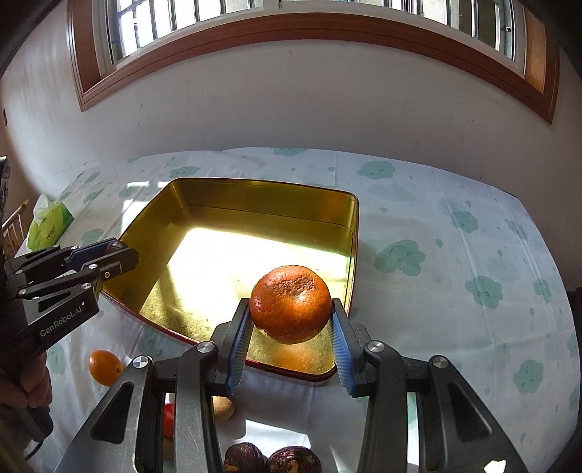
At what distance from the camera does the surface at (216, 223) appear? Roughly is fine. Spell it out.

twenty-seven centimetres

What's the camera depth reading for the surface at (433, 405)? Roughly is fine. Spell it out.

five centimetres

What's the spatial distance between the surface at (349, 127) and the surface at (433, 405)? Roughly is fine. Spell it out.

fifty-two centimetres

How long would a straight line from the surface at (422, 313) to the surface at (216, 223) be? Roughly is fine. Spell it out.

twenty-five centimetres

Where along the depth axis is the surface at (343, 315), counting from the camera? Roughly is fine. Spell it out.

ten centimetres

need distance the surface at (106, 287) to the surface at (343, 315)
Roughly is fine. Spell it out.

twenty-three centimetres

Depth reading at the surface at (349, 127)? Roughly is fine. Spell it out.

forty-four centimetres

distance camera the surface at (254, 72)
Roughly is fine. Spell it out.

thirty-eight centimetres

